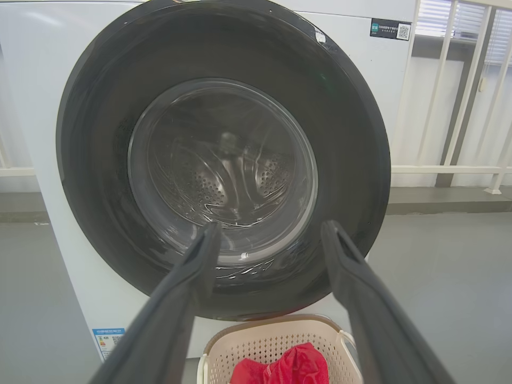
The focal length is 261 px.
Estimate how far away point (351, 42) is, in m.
0.381
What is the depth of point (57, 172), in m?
0.390
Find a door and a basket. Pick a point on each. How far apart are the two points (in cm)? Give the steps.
Door: pixel (88, 160), depth ≈ 36.6 cm
Basket: pixel (270, 333), depth ≈ 53.8 cm
Offset across the image ≈ 43.2 cm
Depth offset = 53.8 - 36.6 = 17.2 cm
Straight-line distance = √(offset across the image² + depth offset²) = √(43.2² + 17.2²) = 46.5 cm
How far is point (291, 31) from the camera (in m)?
0.281
